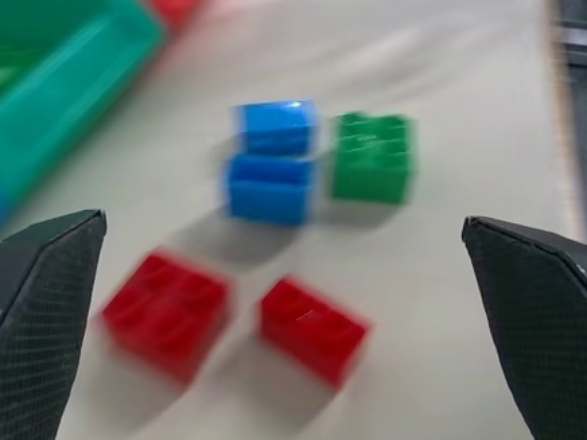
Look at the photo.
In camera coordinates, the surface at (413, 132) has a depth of 253 mm.
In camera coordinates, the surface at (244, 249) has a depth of 212 mm.
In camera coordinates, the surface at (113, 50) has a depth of 240 mm.
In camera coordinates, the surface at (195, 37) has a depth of 310 mm.
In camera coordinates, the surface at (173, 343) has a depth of 166 mm.
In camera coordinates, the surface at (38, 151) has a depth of 203 mm.
